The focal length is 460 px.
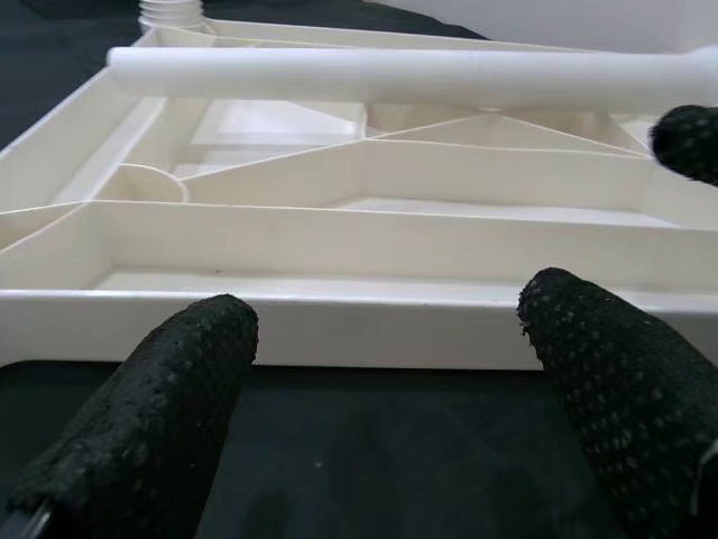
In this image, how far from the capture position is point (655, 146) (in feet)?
0.416

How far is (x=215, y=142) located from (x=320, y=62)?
87mm

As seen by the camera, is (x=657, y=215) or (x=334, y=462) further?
(x=657, y=215)

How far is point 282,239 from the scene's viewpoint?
0.180m

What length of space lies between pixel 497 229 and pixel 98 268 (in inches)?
6.17

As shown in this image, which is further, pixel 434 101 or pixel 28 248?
pixel 434 101

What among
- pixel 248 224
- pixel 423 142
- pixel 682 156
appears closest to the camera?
pixel 682 156

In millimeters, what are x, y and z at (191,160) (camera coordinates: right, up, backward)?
(-96, 61, -256)

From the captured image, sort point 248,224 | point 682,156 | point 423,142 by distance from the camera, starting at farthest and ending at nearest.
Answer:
point 423,142 → point 248,224 → point 682,156

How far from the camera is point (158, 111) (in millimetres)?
236

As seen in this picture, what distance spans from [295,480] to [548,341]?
0.086 meters

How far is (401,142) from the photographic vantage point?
21.8 centimetres

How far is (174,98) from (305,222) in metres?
0.132

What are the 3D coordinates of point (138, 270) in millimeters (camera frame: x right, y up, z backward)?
(-91, -1, -186)

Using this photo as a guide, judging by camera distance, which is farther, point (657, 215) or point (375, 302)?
point (657, 215)

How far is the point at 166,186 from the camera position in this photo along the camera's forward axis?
190 mm

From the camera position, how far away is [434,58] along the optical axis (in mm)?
227

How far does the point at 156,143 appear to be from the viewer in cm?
23.0

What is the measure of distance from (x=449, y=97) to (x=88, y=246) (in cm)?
18.1

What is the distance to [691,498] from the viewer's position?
0.058 metres

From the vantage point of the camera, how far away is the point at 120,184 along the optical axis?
0.186 m

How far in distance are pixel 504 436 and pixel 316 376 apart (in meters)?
0.066

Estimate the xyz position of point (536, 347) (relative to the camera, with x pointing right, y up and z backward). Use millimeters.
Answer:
(36, -16, -94)
